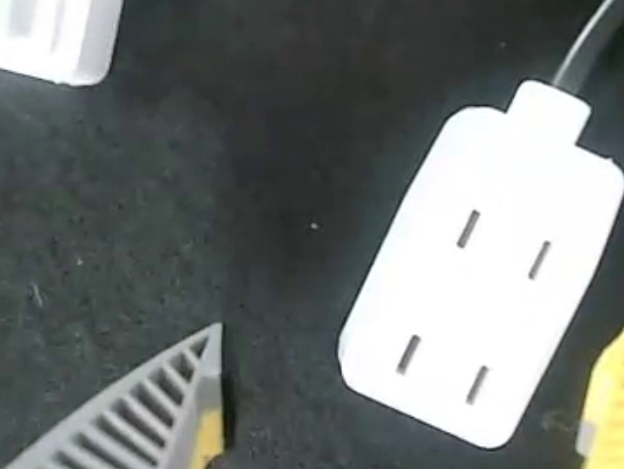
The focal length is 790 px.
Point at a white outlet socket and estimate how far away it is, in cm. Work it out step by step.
Pixel: (483, 276)
Endpoints: (413, 417), (566, 92)
Apparent span = sqrt((566 - 413)**2 + (417 - 92)**2) = 359 px
Physical span ~ 5.7 cm
Distance from the camera = focal length * physical span / apparent span = 790 * 5.7 / 359 = 12.5 cm
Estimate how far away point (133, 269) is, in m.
0.15
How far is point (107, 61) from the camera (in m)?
0.14
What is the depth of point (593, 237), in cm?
12.1
